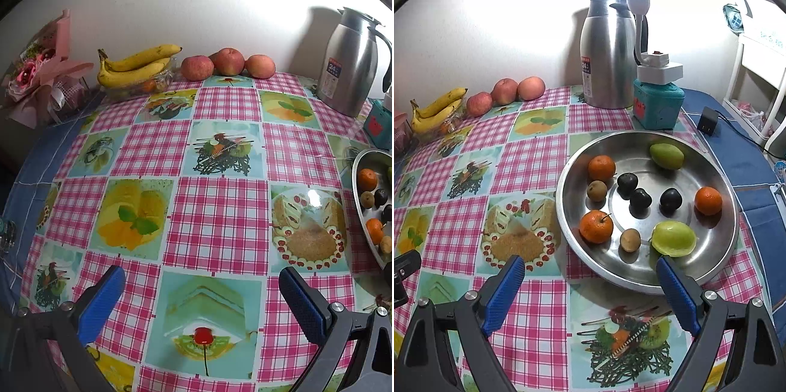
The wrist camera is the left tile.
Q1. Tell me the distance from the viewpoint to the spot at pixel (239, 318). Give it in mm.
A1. The depth is 160 millimetres.

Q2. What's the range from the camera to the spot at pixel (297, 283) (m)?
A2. Somewhere near 0.079 metres.

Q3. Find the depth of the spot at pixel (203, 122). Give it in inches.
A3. Depth: 12.2 inches.

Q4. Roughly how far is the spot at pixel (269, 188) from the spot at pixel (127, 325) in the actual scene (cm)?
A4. My estimate is 25.0 centimetres.

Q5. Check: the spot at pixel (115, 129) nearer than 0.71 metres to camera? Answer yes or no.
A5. yes

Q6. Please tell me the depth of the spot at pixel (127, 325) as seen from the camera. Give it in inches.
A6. Its depth is about 6.6 inches.

